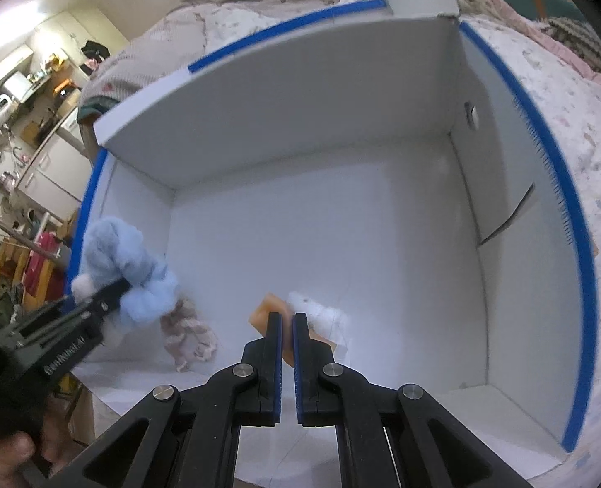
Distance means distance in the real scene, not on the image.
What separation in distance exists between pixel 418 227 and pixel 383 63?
0.408 feet

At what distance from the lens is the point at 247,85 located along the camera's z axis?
0.159m

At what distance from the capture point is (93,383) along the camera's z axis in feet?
0.394

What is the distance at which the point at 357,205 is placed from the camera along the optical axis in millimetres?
206

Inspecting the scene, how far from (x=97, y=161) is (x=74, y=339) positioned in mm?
197

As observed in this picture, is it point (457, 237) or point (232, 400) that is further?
point (457, 237)

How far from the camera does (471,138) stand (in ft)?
0.490

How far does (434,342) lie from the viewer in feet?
0.509

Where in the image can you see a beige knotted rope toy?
[189,338]

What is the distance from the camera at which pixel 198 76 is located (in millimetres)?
145

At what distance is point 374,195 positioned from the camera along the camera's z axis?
20.3cm

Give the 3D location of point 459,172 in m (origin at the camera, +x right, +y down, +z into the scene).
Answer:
(0.134, -0.061, 0.180)

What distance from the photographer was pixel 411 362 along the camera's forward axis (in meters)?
0.157

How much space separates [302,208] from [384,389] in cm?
17.4

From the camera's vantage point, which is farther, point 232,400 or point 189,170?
point 189,170

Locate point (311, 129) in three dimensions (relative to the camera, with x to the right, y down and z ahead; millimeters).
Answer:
(11, -100, 207)

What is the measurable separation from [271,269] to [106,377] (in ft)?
0.573

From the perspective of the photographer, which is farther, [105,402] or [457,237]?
[457,237]
